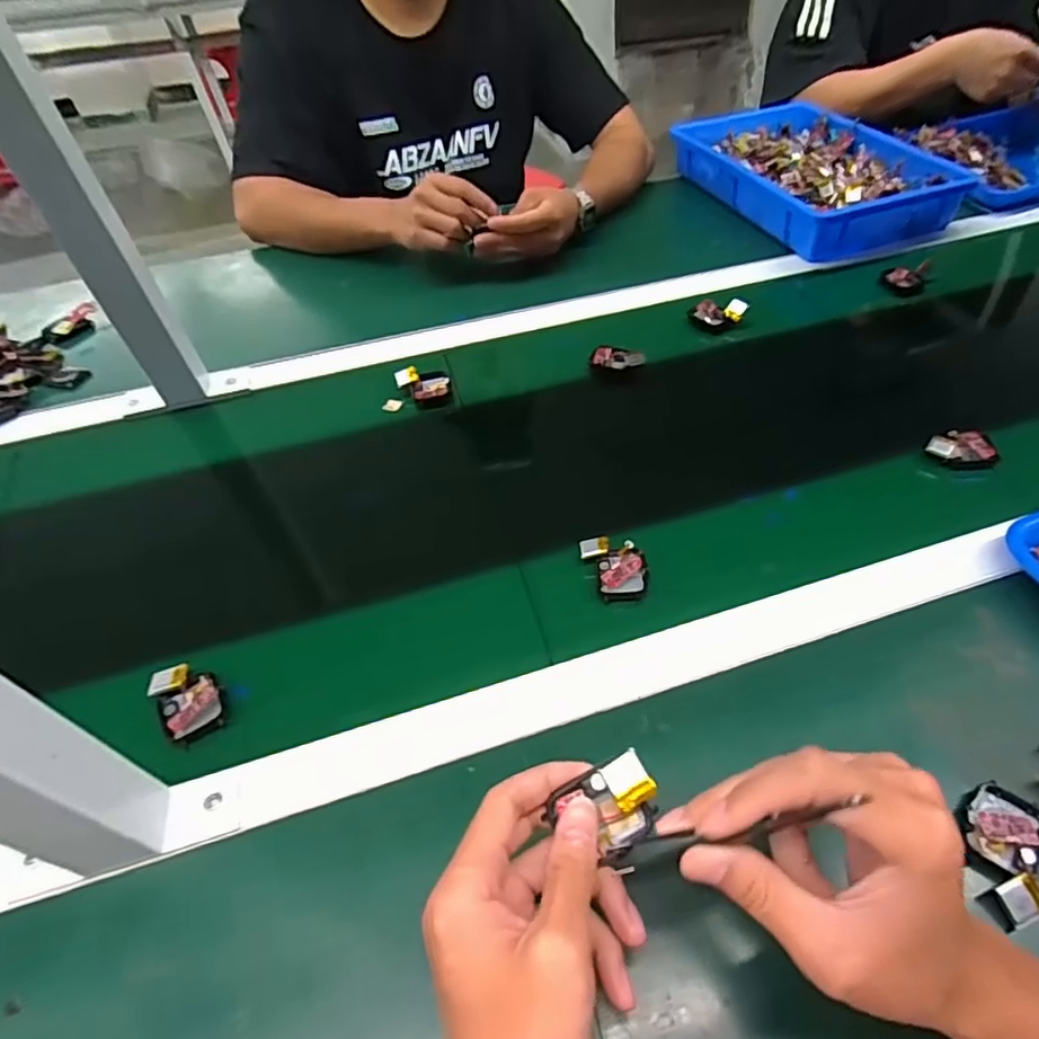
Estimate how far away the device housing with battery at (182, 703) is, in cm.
41.9
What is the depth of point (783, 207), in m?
0.860
